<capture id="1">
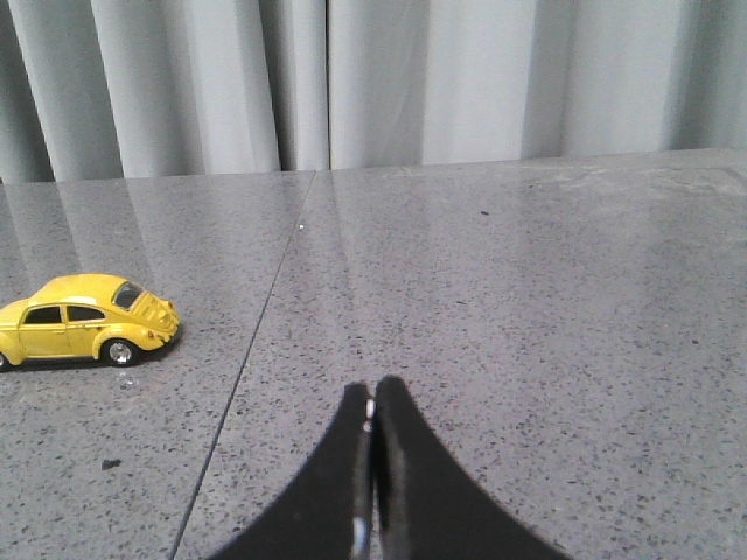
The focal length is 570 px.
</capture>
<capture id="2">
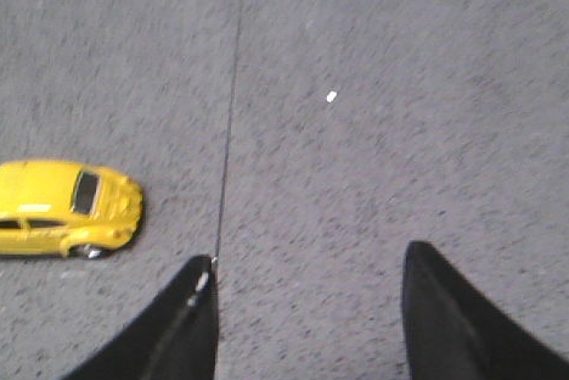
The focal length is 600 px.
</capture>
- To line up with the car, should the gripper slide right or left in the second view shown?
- left
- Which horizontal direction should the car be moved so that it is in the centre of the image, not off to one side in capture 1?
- right
